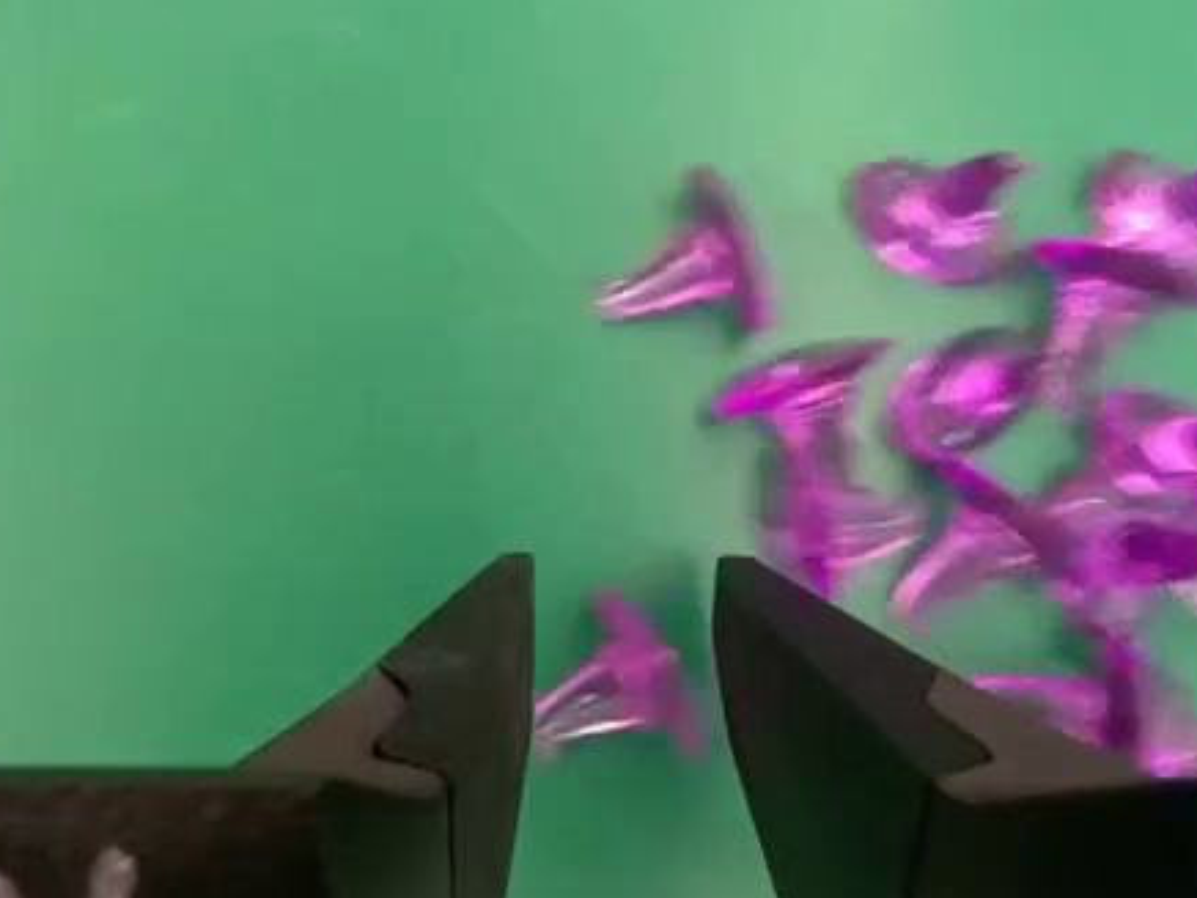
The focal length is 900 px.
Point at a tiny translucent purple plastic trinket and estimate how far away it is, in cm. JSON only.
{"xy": [624, 696], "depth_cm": 11.9}
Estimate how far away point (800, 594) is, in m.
0.092
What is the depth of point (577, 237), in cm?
12.7
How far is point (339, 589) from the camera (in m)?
0.120
